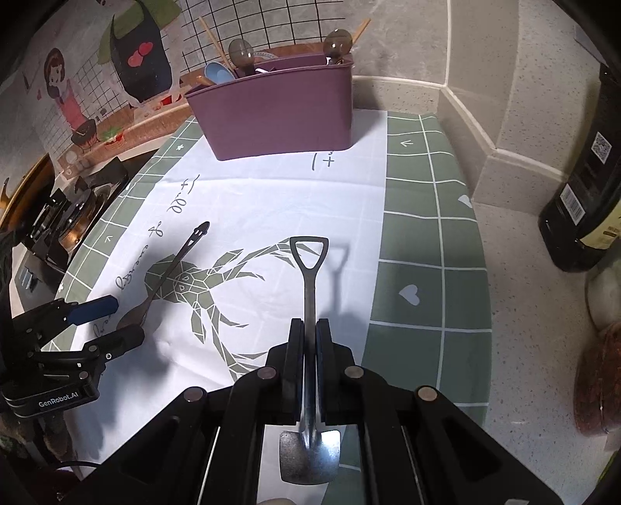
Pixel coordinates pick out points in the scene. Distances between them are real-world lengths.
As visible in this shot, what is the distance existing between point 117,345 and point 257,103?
256mm

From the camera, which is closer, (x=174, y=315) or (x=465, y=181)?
(x=174, y=315)

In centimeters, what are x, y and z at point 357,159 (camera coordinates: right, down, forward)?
(5.1, -11.4, 23.9)

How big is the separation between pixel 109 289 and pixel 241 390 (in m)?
0.240

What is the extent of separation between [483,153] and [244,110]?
0.798ft

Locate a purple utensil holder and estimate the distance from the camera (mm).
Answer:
(280, 113), 216 mm

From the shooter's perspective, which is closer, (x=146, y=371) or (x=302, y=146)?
(x=146, y=371)

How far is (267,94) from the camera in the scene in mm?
196

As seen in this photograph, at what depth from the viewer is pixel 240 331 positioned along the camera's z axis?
0.156m

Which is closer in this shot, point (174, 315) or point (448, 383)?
point (448, 383)

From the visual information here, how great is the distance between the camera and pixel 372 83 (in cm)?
27.3

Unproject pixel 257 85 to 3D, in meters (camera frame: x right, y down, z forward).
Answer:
(-0.052, -0.178, 0.186)

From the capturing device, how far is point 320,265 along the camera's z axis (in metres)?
0.154

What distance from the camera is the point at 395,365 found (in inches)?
4.98

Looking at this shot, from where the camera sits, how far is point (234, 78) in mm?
224

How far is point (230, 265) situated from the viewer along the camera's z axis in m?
0.187

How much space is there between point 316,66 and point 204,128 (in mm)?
153

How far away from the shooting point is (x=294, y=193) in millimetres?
220

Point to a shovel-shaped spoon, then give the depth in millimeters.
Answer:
(309, 280), 140 millimeters
